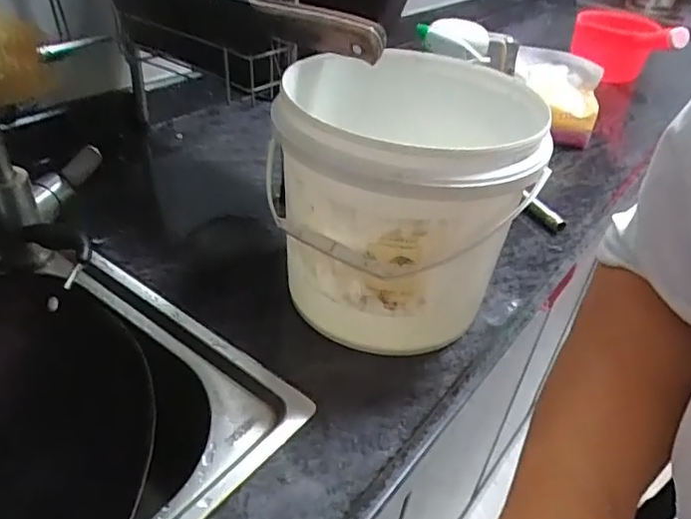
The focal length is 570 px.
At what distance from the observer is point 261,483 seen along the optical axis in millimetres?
392

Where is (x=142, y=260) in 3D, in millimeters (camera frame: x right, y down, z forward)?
(-214, 2, 602)

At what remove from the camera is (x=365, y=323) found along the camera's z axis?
47.7 cm

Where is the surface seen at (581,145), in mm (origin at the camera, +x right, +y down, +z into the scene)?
(363, -176, 879)

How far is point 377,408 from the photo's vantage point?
45.3 cm

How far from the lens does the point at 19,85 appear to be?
16.59 inches

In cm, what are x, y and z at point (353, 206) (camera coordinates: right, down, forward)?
(0.6, -3.8, 40.8)

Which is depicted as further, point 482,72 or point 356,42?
point 482,72

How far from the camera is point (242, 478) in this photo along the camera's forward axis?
0.396 metres

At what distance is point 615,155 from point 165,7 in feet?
2.164

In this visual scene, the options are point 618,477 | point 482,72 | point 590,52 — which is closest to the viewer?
point 618,477

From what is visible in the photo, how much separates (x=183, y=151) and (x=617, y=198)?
0.592 m

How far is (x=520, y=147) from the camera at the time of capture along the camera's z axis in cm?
39.6

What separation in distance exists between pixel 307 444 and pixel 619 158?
0.672 meters

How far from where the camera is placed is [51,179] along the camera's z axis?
598 mm

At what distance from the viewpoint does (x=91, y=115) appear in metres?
0.757

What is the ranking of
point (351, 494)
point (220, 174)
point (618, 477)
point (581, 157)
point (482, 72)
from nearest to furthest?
point (618, 477) → point (351, 494) → point (482, 72) → point (220, 174) → point (581, 157)

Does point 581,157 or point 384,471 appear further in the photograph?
point 581,157

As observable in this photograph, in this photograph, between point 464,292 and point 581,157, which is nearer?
point 464,292

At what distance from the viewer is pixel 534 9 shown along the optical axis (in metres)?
1.489

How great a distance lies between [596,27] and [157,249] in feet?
2.957

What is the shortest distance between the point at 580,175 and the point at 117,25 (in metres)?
0.631

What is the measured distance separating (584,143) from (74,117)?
74.1cm
